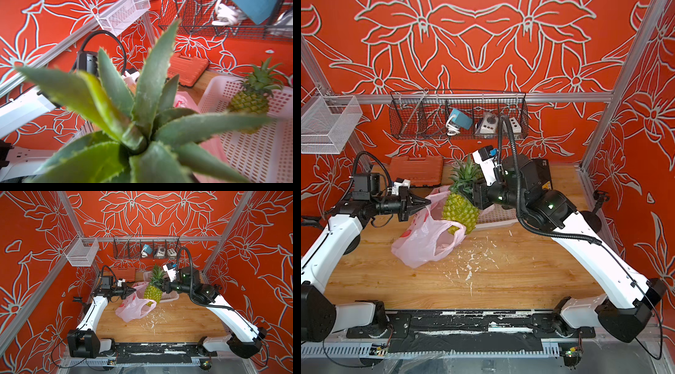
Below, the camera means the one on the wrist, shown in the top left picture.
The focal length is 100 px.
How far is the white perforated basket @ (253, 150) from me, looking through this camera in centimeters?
33.9
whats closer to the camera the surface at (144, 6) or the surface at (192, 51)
surface at (144, 6)
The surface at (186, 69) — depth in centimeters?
59.0
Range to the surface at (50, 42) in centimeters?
47.7
